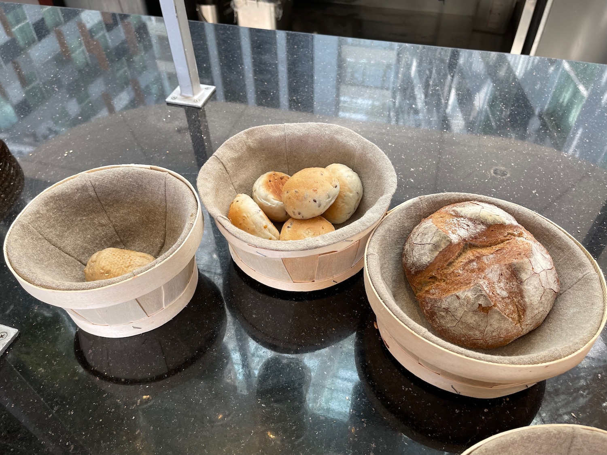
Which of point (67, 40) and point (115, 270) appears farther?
point (67, 40)

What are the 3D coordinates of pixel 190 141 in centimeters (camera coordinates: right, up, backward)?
(-26, 20, -104)

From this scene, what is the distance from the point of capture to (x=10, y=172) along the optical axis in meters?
0.96

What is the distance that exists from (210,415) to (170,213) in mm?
318

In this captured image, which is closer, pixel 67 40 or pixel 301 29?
pixel 67 40

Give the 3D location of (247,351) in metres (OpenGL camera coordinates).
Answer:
(-0.08, -0.18, -0.66)

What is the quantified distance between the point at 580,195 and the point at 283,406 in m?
0.72

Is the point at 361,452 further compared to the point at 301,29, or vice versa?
the point at 301,29

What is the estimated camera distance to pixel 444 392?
0.60 metres

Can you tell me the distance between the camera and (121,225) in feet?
2.52

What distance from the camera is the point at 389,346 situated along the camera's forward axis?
0.63 m

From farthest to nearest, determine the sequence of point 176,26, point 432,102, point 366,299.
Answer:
point 432,102 > point 176,26 > point 366,299

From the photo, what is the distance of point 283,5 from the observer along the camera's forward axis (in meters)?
2.20

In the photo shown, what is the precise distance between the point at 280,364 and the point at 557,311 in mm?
383

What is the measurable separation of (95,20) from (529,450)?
1.62 metres

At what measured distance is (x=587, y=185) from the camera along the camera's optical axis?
36.3 inches

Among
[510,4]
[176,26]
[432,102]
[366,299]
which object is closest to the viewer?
[366,299]

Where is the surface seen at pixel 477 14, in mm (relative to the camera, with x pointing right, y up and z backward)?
(869, 1064, -2225)

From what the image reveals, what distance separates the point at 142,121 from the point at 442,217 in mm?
800

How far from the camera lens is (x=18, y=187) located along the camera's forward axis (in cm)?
94

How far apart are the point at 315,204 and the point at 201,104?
1.96 feet

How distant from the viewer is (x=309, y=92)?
118 centimetres

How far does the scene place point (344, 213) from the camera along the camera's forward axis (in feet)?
2.47
